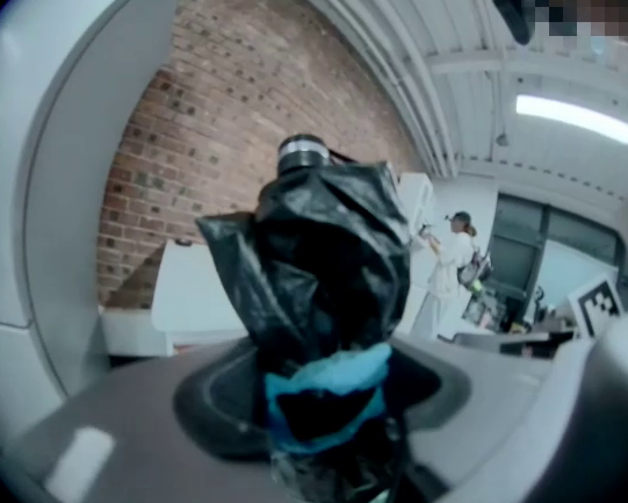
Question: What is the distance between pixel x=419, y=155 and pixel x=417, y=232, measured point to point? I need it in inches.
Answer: around 48.2 in

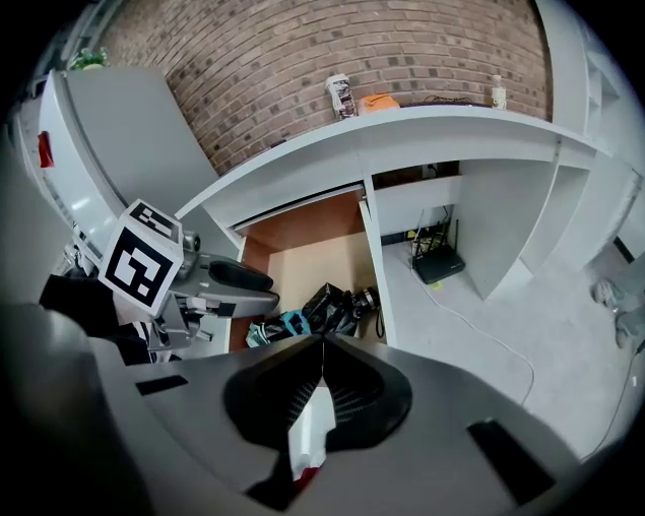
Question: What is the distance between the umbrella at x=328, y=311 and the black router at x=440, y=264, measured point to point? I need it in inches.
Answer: around 30.1 in

